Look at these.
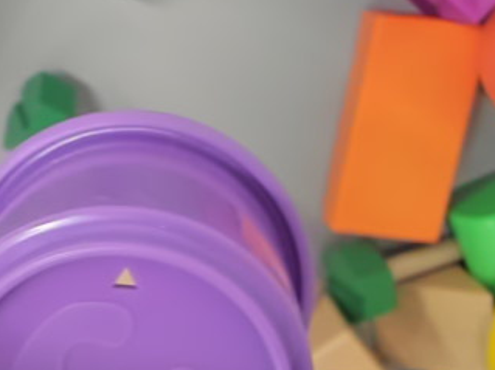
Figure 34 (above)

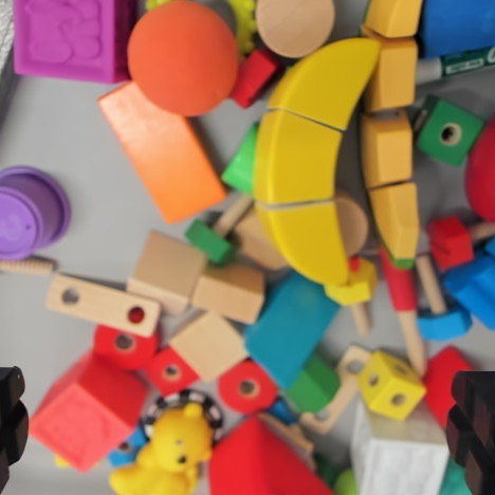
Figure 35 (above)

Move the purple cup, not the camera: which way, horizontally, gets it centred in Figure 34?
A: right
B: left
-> A
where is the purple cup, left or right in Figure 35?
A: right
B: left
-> B
